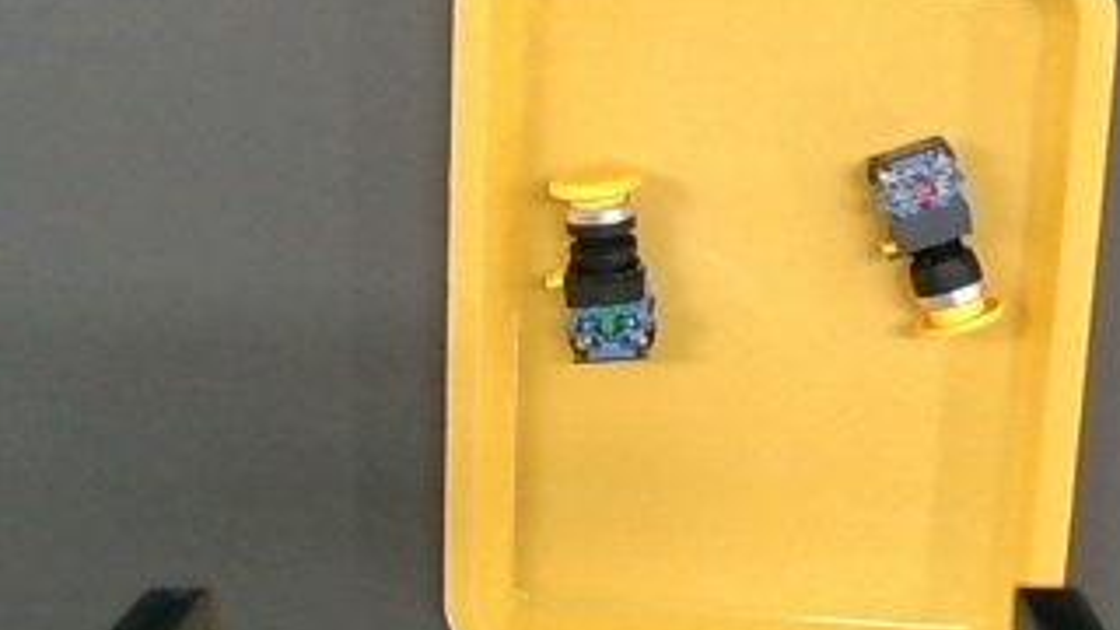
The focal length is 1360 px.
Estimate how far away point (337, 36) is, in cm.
58.1
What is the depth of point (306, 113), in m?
0.588
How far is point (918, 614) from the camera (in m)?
0.604
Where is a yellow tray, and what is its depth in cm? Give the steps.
Position in the image: (796, 505)
Edges: (450, 294), (1086, 328)
Apparent span = sqrt((1086 - 450)**2 + (328 - 294)**2) = 637 px
Real span ~ 26.2 cm
Depth = focal length * real span / apparent span = 1360 * 26.2 / 637 = 55.9 cm
